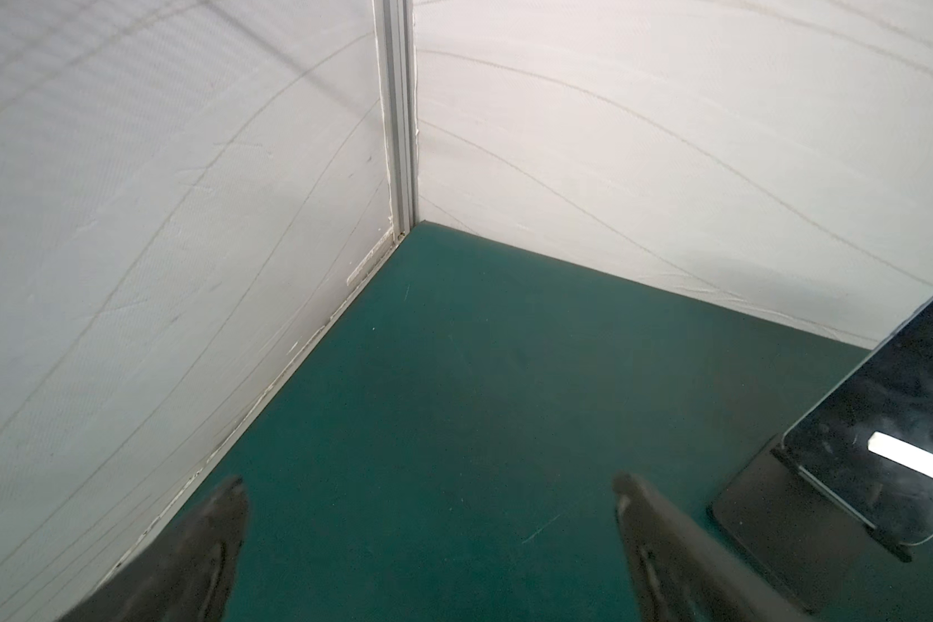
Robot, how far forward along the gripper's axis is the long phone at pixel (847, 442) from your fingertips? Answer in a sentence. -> The forward offset of the long phone at pixel (847, 442) from the gripper's fingertips along the gripper's pointing direction is 10.3 centimetres.
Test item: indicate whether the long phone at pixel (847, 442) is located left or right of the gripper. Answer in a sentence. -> The side of the gripper that the long phone at pixel (847, 442) is on is the right.
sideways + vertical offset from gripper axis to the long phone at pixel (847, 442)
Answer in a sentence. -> Aligning the claw with the long phone at pixel (847, 442) in the gripper's own frame takes 26.1 centimetres right and 9.8 centimetres down.
